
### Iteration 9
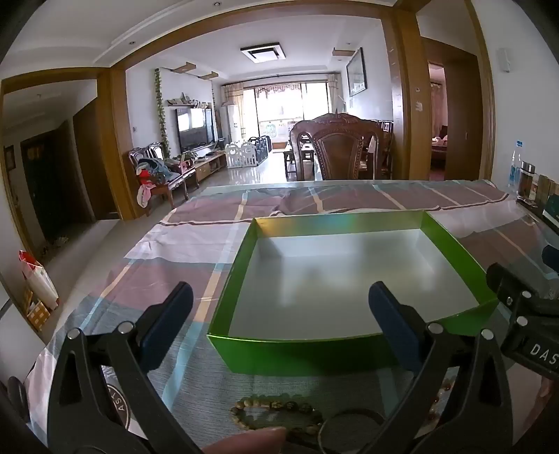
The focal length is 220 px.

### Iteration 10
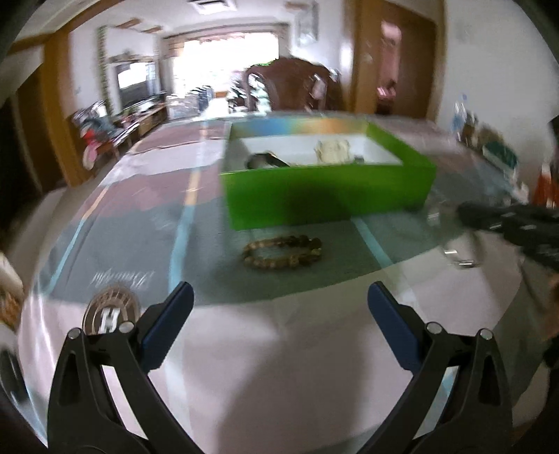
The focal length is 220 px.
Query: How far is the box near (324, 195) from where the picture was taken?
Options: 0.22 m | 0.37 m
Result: 0.22 m
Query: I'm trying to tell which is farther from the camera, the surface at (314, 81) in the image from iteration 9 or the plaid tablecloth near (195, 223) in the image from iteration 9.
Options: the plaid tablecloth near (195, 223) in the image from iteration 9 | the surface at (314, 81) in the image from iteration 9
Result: the surface at (314, 81) in the image from iteration 9
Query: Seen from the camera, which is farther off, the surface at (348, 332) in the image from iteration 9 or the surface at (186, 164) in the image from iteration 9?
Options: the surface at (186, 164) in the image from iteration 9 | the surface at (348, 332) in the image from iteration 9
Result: the surface at (186, 164) in the image from iteration 9
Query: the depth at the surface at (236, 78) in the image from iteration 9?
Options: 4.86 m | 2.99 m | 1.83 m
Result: 4.86 m
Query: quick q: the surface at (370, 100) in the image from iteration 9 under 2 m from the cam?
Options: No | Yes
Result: No
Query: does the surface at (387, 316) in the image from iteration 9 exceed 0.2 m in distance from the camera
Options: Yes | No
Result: No
